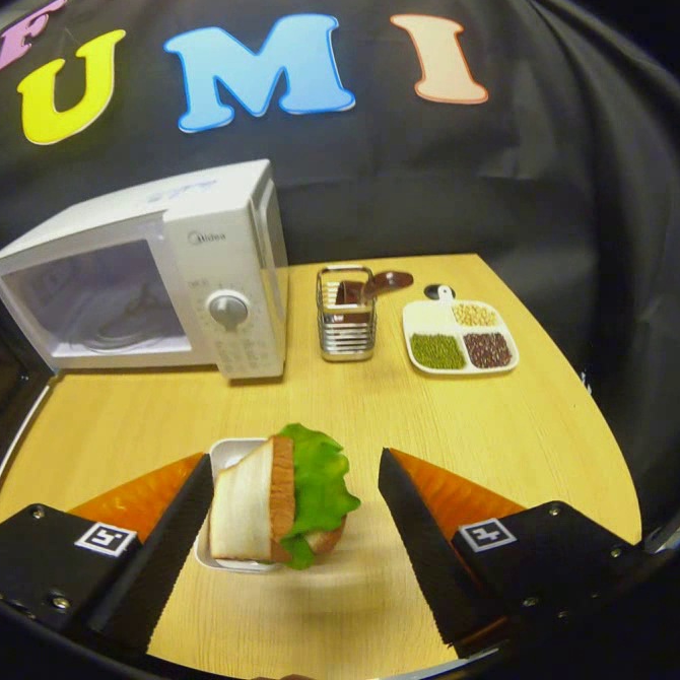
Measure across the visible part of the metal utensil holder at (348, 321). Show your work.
True size: about 6.8 cm
Edge pixels: (318, 313), (375, 313)
Size in pixels = 375 - 318 = 57 px
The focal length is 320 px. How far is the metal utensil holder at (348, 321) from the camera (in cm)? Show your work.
Depth = focal length * true size / size in pixels = 320 * 6.8 / 57 = 38.2 cm
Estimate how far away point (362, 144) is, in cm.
52.1
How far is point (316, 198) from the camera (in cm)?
58.2
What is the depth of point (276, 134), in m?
0.514
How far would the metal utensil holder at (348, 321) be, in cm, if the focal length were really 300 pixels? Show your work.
Depth = focal length * true size / size in pixels = 300 * 6.8 / 57 = 35.8 cm
